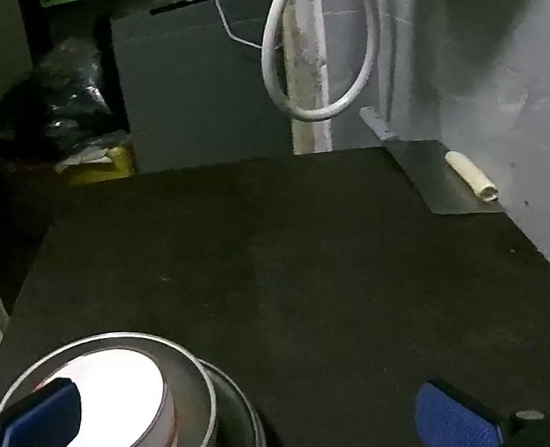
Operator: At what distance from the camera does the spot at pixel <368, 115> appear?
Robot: Estimated at 69.5cm.
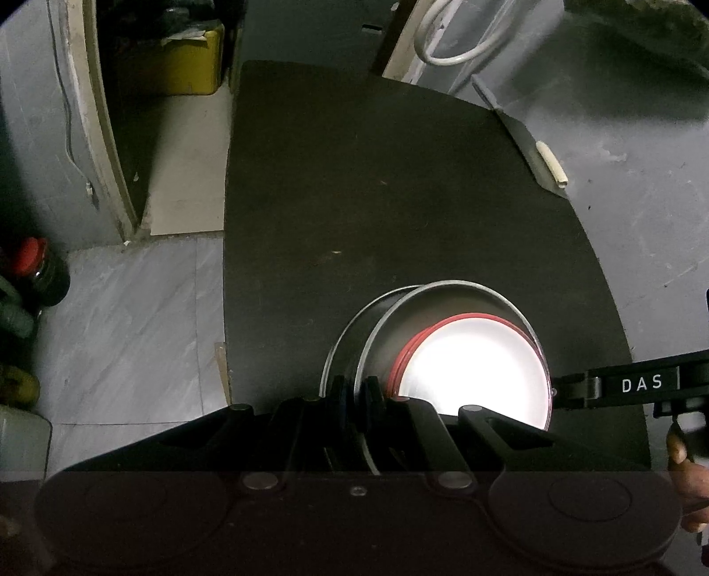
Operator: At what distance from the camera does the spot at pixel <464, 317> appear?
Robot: Estimated at 16.0cm.
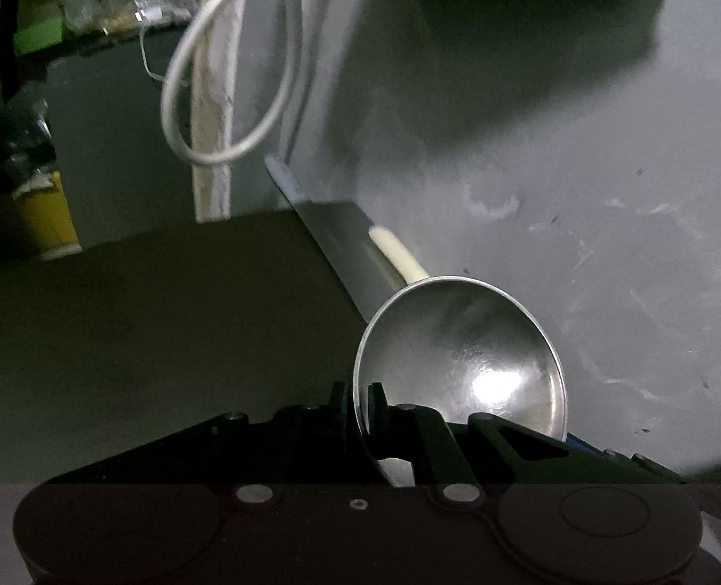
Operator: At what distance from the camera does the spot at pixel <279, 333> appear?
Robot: Estimated at 26.5cm.
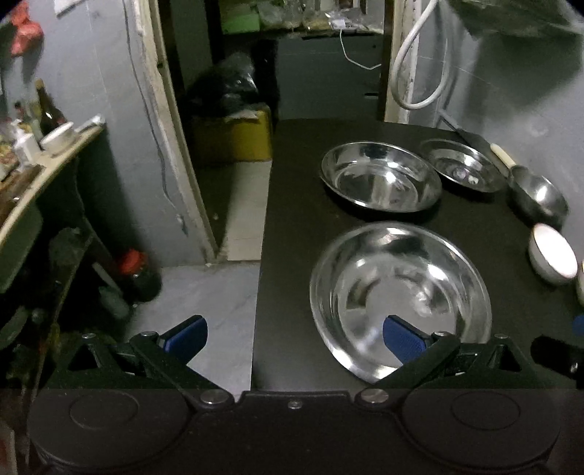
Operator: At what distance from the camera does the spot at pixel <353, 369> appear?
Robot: Estimated at 17.0cm.
